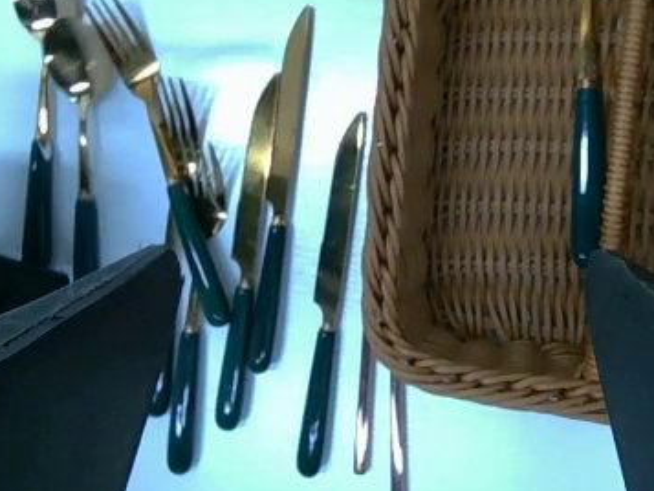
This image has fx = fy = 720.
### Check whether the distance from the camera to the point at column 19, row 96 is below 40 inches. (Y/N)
Y.

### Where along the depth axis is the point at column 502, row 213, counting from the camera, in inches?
13.5 inches.

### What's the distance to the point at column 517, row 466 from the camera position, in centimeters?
36.7 centimeters.

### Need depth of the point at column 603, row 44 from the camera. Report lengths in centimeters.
31.3 centimeters.

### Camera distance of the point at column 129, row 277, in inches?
5.2 inches.

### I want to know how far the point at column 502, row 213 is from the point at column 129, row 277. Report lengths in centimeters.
24.4 centimeters.

